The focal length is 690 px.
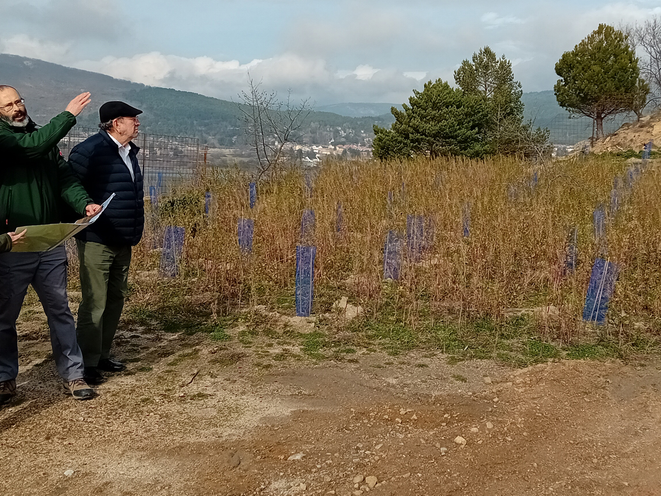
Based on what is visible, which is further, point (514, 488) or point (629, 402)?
point (629, 402)

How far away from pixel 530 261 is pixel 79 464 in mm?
4489

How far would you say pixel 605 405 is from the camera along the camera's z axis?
358 cm

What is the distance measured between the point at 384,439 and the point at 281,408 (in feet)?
2.22

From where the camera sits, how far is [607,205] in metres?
8.29

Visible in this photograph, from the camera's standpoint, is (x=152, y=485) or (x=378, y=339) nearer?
(x=152, y=485)

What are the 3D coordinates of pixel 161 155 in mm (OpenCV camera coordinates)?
(-3580, -1963, 14812)

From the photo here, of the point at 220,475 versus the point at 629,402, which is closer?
the point at 220,475

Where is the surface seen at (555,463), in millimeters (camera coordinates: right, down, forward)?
(975, 935, 2947)

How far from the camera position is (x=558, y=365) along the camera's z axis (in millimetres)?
4228

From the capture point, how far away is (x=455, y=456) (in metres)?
3.03

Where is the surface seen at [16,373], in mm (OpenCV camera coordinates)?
(-1658, 664, 3722)

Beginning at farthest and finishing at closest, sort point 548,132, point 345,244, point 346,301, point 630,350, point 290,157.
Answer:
1. point 548,132
2. point 290,157
3. point 345,244
4. point 346,301
5. point 630,350

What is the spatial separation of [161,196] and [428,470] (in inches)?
298

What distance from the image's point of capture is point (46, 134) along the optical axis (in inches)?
129

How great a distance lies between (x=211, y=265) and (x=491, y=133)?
505 inches

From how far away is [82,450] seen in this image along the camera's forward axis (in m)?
3.13

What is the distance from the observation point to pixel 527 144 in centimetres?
1557

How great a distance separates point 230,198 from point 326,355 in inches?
197

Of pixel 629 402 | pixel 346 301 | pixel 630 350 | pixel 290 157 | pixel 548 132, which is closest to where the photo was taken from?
pixel 629 402

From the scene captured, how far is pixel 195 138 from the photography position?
14771 millimetres

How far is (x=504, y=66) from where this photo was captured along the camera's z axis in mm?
22401

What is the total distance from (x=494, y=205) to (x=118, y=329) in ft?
16.0
